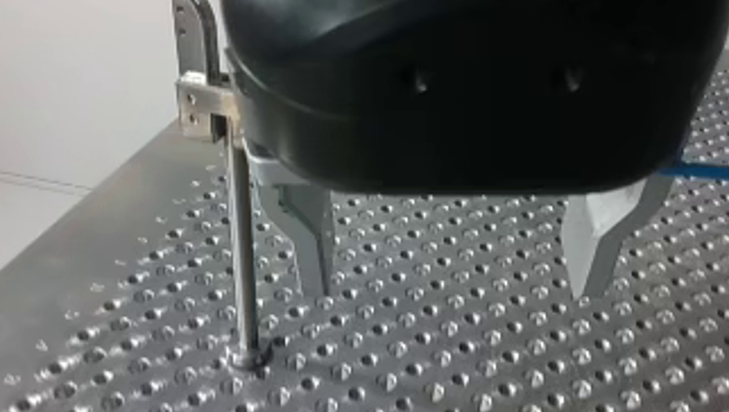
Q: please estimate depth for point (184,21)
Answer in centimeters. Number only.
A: 22.0
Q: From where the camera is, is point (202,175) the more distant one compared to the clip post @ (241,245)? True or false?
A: True
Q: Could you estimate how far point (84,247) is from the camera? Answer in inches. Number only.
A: 14.0
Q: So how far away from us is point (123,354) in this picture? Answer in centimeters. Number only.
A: 29.4
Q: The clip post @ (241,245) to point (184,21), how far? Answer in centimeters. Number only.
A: 8.4
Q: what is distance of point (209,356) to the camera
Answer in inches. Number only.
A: 11.6
